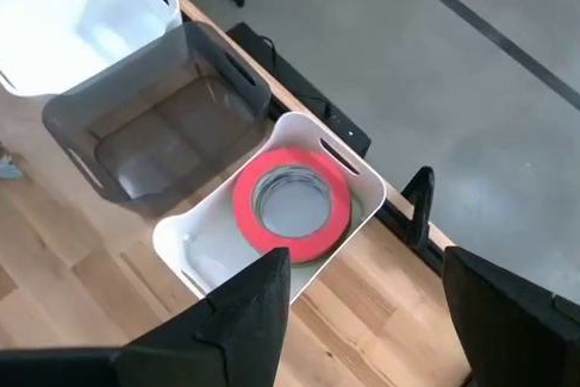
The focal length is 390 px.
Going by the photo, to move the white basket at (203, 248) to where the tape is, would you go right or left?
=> right
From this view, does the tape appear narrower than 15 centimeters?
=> yes
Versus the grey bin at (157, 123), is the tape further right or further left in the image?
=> right
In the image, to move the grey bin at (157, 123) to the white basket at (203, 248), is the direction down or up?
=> down
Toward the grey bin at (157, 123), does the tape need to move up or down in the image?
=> up
